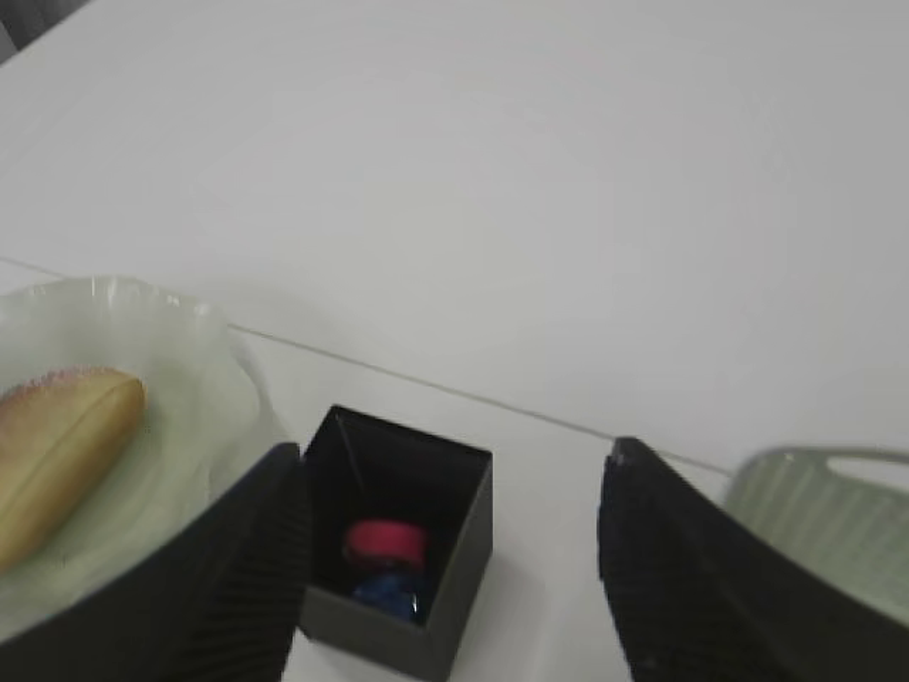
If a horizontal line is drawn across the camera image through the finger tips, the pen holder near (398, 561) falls below it.
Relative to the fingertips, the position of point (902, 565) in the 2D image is lower.
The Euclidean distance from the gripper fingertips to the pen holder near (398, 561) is 201 millimeters.
